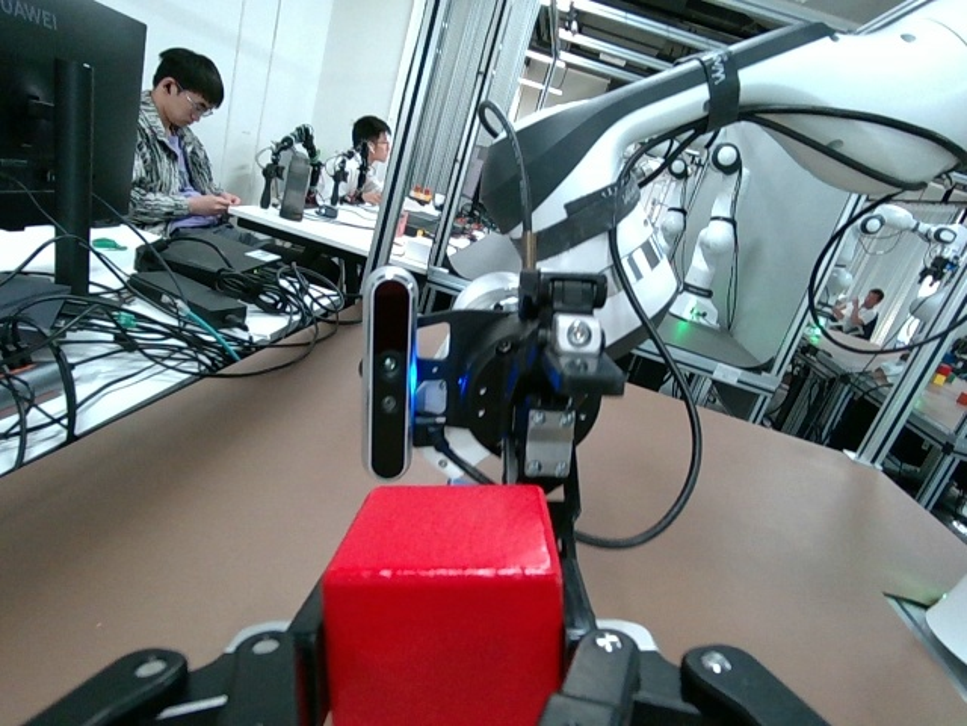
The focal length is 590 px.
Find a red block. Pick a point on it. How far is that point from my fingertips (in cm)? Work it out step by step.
Where the fingertips would meet: at (451, 591), depth ≈ 16.4 cm
Red block: at (444, 590), depth ≈ 11.7 cm
Ahead = object depth - fingertip depth = 11.7 - 16.4 = -4.7 cm
Right of the fingertips ≈ 0.2 cm
Down from the fingertips ≈ -1.8 cm
Distance = √(ahead² + right² + down²) = √((-4.7)² + 0.2² + (-1.8)²) = 5.0 cm
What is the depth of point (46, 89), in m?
0.784
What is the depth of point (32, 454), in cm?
53.6
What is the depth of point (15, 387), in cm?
57.4
